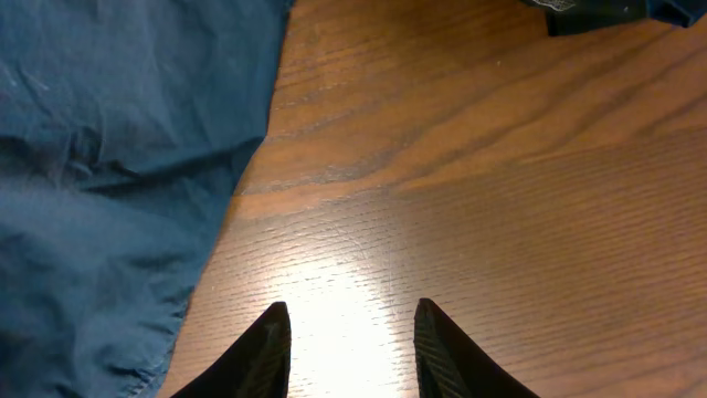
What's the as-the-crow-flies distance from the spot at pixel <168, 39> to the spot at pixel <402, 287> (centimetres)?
21.4 centimetres.
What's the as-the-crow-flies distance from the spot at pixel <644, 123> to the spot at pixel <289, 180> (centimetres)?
21.2 centimetres.
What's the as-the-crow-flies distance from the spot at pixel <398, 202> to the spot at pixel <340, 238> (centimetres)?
4.3 centimetres.
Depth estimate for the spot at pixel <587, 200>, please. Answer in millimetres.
216 millimetres.
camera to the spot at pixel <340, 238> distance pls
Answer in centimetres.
23.2 centimetres.
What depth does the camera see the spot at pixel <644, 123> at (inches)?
8.1 inches.
